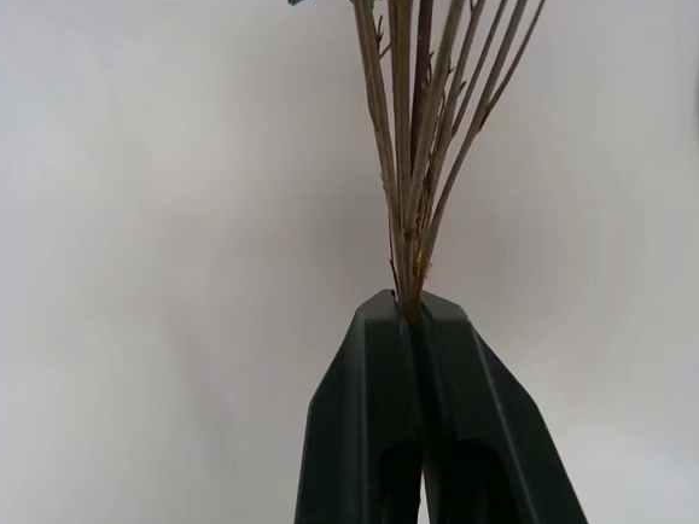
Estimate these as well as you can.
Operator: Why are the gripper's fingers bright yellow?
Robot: They're actually black.
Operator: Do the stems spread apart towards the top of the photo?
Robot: Yes, they fan out as they go up.
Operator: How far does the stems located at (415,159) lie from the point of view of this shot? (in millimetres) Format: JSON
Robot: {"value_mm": 83}
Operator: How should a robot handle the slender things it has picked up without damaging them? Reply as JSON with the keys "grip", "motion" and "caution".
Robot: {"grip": "gentle but firm, near the gathered end", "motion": "slow and smooth", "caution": "avoid bending or snapping the thin stems"}
